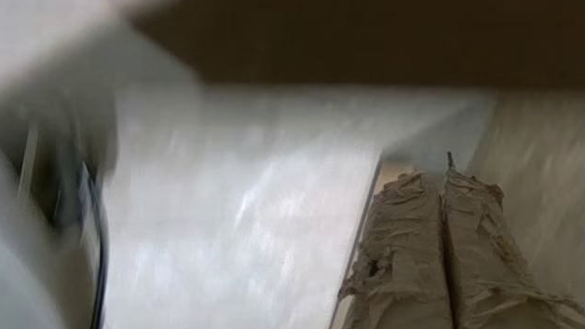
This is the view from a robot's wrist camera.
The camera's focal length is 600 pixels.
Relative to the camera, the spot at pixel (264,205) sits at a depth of eighty-eight centimetres.
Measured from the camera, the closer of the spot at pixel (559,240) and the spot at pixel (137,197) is the spot at pixel (559,240).
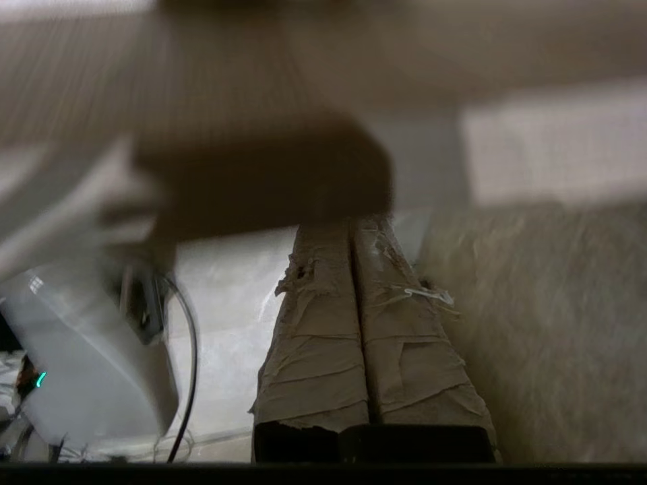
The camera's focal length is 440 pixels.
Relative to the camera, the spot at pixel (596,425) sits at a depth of forty-six centimetres.
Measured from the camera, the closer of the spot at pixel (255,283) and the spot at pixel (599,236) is the spot at pixel (599,236).
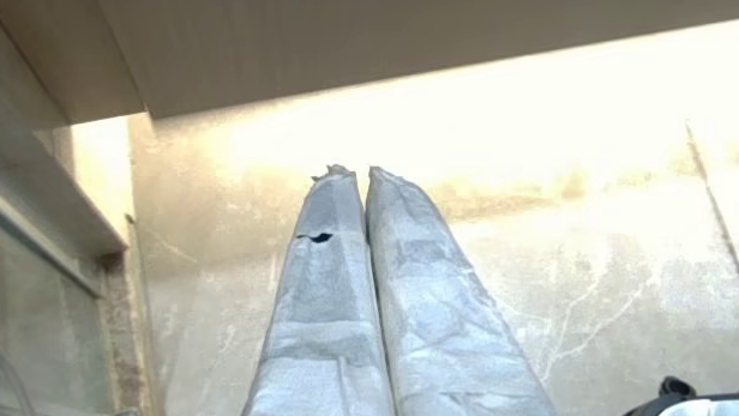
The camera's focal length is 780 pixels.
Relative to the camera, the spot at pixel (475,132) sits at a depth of eighty-two centimetres.
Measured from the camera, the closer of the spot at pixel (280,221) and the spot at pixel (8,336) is the spot at pixel (8,336).
